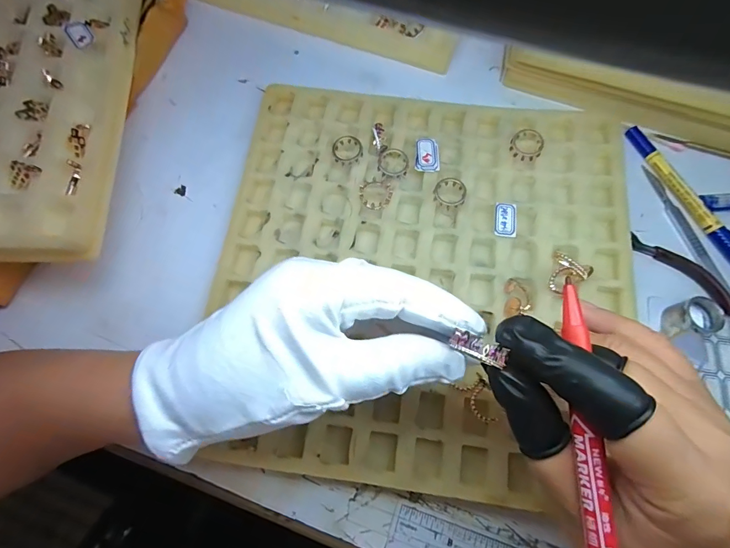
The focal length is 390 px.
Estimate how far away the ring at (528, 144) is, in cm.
27.5
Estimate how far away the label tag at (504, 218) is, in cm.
26.0
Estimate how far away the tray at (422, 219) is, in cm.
25.3
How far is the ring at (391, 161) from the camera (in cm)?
27.2
